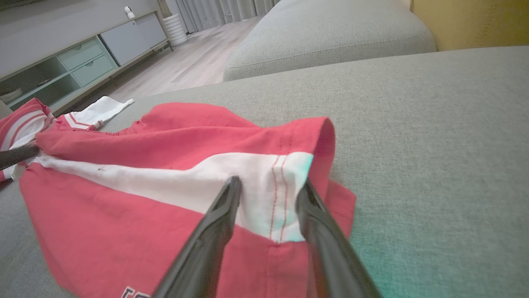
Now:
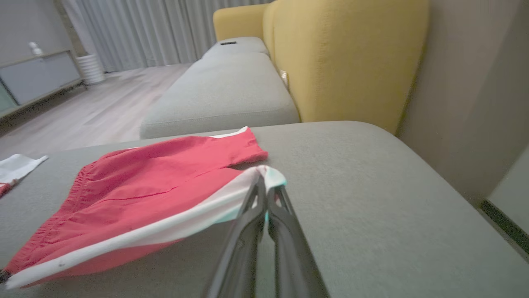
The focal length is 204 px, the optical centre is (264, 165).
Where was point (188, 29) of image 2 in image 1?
out of view
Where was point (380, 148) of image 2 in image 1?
out of view
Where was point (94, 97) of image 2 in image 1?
[179, 57]
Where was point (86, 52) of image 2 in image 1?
[171, 13]
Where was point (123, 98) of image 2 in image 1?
[204, 56]
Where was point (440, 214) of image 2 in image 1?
out of view
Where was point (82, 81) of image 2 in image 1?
[168, 42]
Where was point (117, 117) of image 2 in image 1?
[199, 74]
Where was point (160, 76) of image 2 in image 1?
[236, 31]
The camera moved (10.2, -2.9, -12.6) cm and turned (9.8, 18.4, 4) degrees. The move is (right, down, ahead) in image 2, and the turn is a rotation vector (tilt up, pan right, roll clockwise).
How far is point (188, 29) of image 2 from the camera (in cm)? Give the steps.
Same point in image 1: out of view, so can't triangulate
Depth ≈ 326.7 cm
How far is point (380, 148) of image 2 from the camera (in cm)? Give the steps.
Same point in image 1: out of view, so can't triangulate
Depth ≈ 39.8 cm
